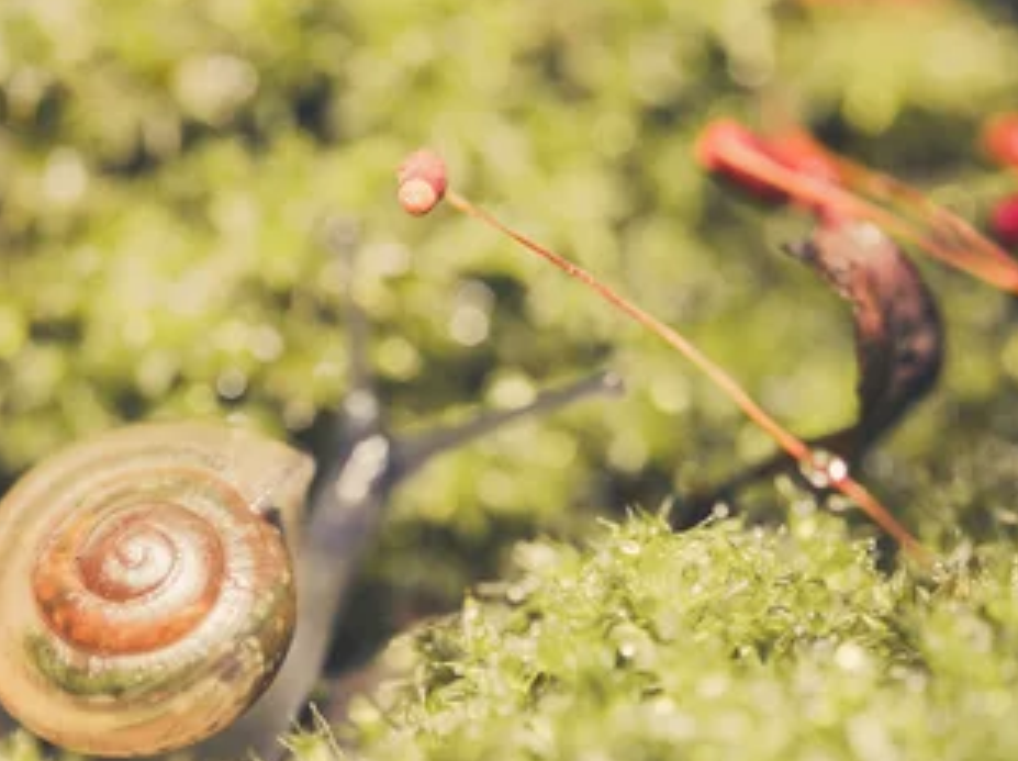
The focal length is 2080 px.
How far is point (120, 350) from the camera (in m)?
0.058
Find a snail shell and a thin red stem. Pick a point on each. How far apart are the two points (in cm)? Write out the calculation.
Snail shell: at (140, 588), depth ≈ 4.6 cm
Thin red stem: at (719, 380), depth ≈ 4.7 cm
Gap in the image plane ≈ 1.4 cm
Depth gap = 4.7 − 4.6 = 0.1 cm
Total distance = √(gap in the image plane² + depth gap²) = √(1.4² + 0.1²) = 1.4 cm
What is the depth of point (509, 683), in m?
0.046
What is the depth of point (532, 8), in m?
0.063
